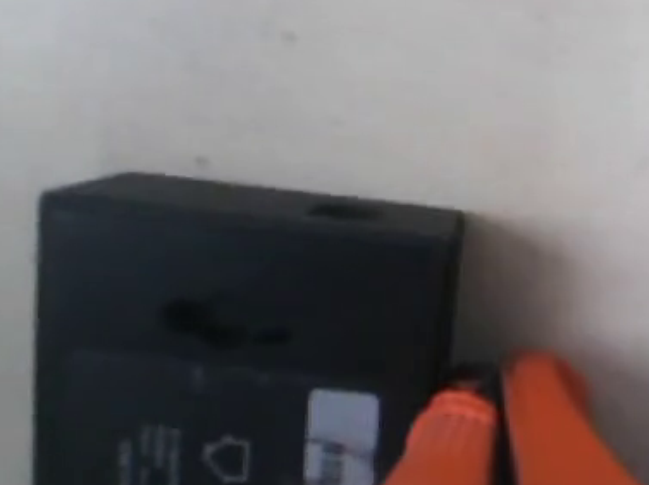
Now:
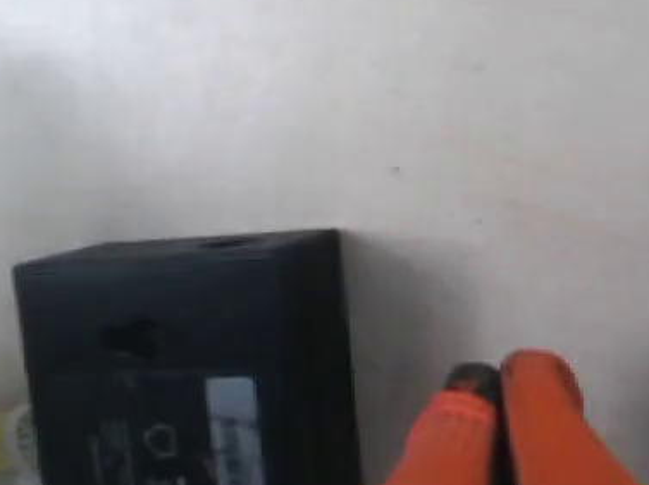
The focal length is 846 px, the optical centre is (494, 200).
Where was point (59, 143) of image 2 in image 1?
out of view
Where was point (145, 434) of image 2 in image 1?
moved
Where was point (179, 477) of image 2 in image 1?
moved
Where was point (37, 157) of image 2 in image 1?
out of view
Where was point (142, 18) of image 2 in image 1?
out of view
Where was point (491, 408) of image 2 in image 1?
on the gripper
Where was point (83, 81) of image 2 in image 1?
out of view
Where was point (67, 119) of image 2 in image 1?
out of view
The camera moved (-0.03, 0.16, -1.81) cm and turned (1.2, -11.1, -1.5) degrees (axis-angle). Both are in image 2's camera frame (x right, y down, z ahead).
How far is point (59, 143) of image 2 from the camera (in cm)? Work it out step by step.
In image 1: out of view, so can't triangulate
Estimated depth ≈ 18.0 cm
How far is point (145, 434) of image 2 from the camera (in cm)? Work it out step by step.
In image 1: it moved, so can't triangulate
Estimated depth ≈ 15.3 cm
